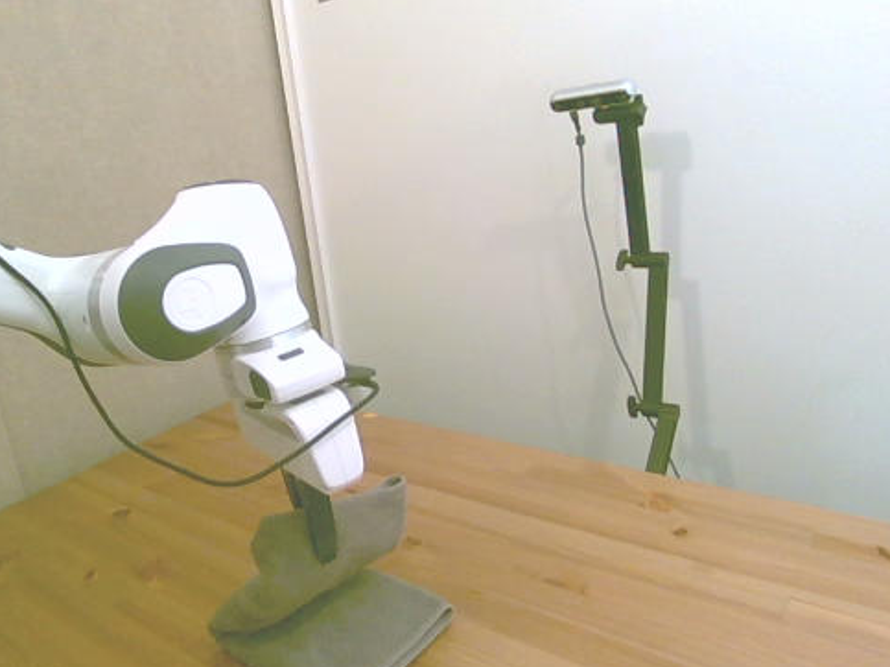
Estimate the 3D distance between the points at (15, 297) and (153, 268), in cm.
13.0
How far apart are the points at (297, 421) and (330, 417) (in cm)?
2.6
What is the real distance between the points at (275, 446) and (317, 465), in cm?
9.9
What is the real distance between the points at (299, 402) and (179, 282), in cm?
13.0
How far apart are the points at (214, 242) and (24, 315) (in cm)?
16.2
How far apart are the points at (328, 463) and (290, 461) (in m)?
0.074
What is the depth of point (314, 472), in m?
0.578
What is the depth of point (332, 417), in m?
0.564
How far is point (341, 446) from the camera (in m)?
0.565
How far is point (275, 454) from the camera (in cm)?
65.4
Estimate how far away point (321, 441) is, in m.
0.558
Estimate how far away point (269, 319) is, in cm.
59.4
